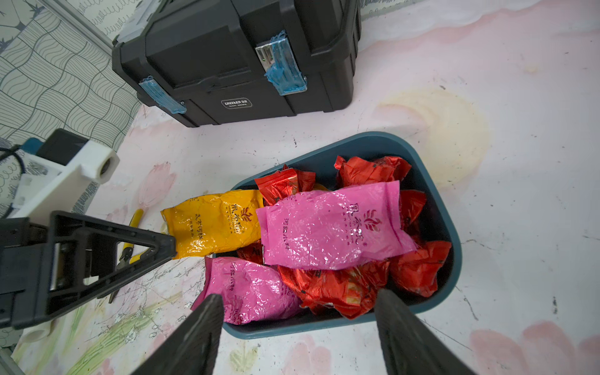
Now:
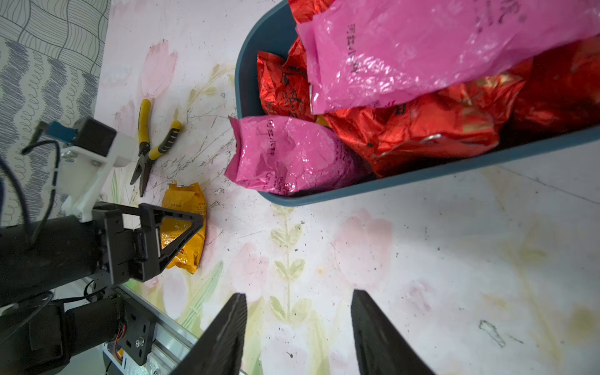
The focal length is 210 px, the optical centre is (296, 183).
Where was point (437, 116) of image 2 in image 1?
[335, 286]
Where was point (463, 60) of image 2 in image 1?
[343, 257]
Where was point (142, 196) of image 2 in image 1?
[110, 302]
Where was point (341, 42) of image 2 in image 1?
[280, 228]
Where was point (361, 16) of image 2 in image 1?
[291, 216]
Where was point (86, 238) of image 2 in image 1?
moved
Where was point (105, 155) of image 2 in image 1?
moved
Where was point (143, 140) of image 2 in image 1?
[128, 245]
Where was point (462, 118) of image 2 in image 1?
[347, 291]
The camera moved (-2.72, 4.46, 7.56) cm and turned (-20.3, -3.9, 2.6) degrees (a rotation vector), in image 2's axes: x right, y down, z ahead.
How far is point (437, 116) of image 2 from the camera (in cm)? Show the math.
Match in image 1: (335, 286)
Lens distortion: small, but non-square pixels can throw off triangulation
Depth ~ 10.8 cm
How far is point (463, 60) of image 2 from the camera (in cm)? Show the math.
Match in image 1: (343, 257)
Lens distortion: small, but non-square pixels can throw off triangulation
Depth ~ 9.6 cm
